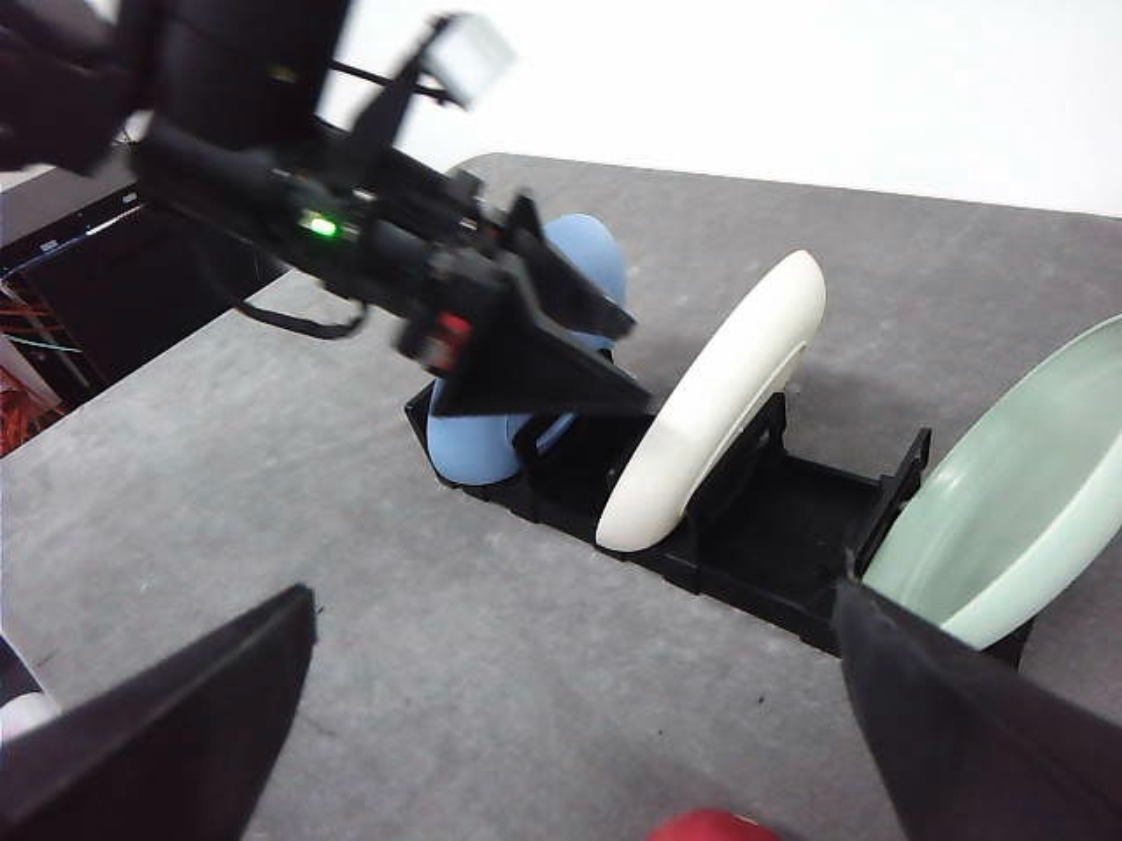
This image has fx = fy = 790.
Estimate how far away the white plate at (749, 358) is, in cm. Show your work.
True size ~ 17.4 cm
Edges: (605, 546), (819, 268)
Size in the image = sqrt((819 - 605)**2 + (546 - 268)**2) = 351 px
Distance from the camera = focal length * true size / size in the image = 790 * 17.4 / 351 = 39.2 cm
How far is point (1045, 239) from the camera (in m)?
0.661
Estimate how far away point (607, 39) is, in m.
0.869
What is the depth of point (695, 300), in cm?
71.9
